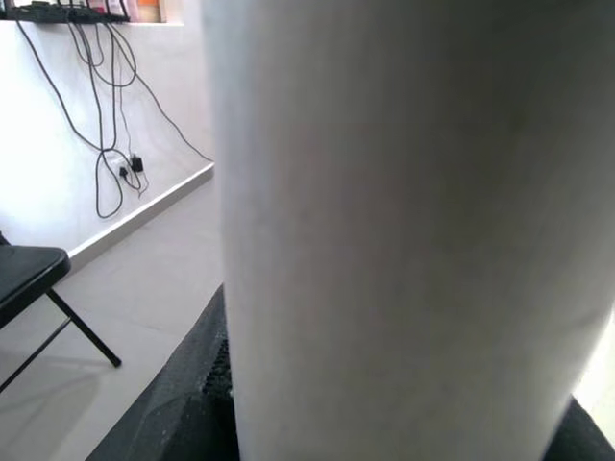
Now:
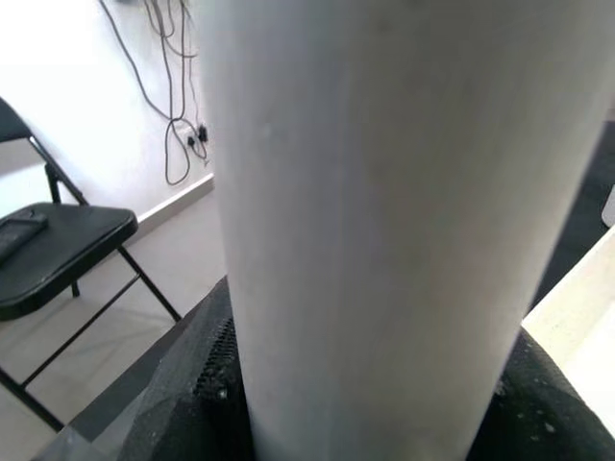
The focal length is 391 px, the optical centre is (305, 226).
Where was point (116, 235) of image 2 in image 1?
[46, 277]
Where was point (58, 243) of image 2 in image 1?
out of view
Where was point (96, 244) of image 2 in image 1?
[22, 288]
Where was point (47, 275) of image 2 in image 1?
out of view
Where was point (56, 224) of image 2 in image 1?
out of view
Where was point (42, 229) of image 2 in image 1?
out of view
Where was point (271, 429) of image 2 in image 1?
out of view
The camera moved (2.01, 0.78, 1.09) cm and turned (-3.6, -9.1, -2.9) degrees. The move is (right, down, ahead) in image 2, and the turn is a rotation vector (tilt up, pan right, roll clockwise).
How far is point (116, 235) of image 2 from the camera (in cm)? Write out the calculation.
Same point in image 1: (46, 277)
Lens distortion: small
With the camera's turn undone = (46, 277) rotated by (3.6, 9.1, 2.9) degrees = (127, 238)
Disparity in x = 127 - 116 = 11 px
Pixels from centre = 127 - 305 = -178 px
Depth = (focal length * move right - pixels from centre * move ahead) / disparity = (391 * 2.01 - (-178) * 1.09) / 11 = (785.91 - (-194.02)) / 11 = 979.93 / 11 = 89.1 cm
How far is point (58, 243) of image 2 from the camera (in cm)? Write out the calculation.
Same point in image 1: out of view, so can't triangulate
Depth ~ 87.8 cm
